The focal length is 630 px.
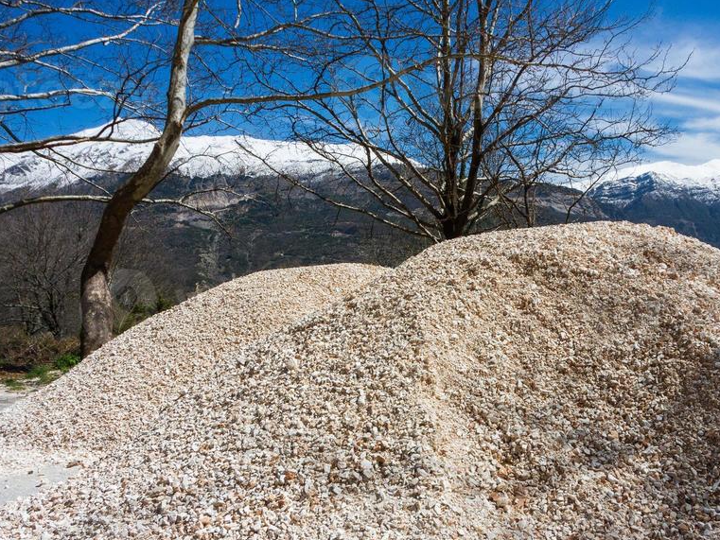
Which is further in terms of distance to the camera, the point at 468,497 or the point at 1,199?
the point at 1,199

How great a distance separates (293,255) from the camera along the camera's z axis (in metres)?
25.3

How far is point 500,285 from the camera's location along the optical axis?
13.6 ft

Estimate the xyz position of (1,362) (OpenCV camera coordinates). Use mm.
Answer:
(-5110, 1403, 9681)

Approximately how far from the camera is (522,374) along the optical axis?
3.46 m

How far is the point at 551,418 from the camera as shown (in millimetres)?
3154

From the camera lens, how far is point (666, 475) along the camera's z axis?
2705 mm

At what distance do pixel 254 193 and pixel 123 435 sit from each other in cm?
456

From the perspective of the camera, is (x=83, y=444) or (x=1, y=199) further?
(x=1, y=199)

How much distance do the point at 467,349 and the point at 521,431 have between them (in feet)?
2.17

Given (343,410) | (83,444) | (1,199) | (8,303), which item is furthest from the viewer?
(8,303)

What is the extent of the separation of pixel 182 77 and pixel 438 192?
12.0 ft

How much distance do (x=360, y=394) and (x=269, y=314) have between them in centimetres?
305

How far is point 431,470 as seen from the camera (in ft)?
9.20

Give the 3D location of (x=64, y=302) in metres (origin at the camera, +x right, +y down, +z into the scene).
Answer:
(-9.59, 1.20, 22.10)

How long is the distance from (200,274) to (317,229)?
53.0 ft

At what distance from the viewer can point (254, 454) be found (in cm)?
314

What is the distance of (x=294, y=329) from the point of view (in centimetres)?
453

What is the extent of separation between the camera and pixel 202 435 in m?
3.51

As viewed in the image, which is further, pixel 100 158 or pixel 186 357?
pixel 100 158

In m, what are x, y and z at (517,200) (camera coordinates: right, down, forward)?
(2.58, -1.09, 10.07)

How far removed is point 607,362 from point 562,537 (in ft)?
4.08

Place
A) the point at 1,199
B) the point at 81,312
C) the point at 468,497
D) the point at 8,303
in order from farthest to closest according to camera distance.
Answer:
the point at 8,303, the point at 1,199, the point at 81,312, the point at 468,497
